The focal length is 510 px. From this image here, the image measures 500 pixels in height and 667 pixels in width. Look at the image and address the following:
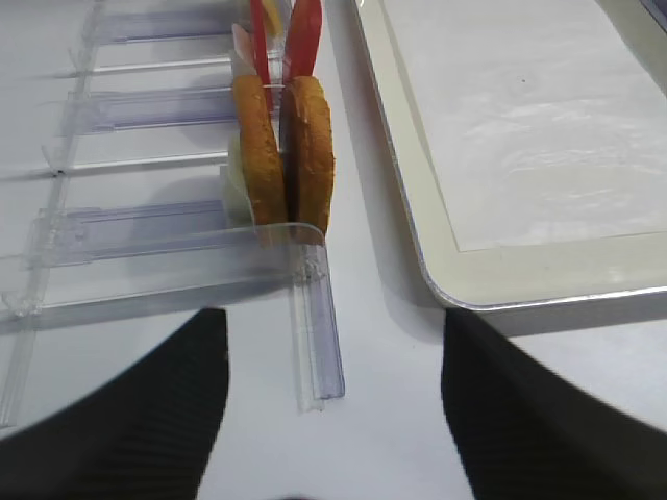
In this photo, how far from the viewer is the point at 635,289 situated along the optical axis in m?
0.31

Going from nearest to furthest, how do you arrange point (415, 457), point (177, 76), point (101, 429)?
point (101, 429), point (415, 457), point (177, 76)

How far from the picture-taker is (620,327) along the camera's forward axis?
0.989ft

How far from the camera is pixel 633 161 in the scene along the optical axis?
1.224 ft

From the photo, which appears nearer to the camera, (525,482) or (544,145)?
(525,482)

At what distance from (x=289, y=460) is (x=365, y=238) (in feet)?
0.46

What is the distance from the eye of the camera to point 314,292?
12.29 inches

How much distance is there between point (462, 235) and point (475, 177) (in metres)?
0.05

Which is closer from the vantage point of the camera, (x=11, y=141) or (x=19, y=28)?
(x=11, y=141)

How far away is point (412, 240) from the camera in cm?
33.5

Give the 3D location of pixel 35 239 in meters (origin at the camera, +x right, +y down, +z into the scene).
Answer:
(-0.192, 0.008, 0.332)

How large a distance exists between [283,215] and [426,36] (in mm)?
264

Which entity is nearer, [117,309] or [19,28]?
[117,309]

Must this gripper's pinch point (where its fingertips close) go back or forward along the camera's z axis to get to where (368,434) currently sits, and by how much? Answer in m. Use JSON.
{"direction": "forward", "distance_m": 0.144}

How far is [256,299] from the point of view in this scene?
30.9 cm

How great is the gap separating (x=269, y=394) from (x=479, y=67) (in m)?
0.31

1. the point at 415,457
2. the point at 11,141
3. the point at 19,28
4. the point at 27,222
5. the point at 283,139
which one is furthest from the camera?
the point at 19,28

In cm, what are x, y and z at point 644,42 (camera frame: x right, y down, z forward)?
(26.7, -15.9, 44.4)

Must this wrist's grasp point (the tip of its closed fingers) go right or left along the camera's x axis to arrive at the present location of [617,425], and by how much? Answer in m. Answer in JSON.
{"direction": "right", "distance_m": 0.037}

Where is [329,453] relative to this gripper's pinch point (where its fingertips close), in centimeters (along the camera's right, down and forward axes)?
(-0.3, 8.7, 13.9)

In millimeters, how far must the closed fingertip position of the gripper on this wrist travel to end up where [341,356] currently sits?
174

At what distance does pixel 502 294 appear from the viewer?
0.31 metres

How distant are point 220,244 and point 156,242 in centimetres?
4.1

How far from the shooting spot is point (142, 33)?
45.6 centimetres

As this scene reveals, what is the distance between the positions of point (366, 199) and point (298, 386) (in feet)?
0.45

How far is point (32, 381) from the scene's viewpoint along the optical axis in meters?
0.28

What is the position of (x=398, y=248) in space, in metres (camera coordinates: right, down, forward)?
(0.042, 0.014, 0.331)
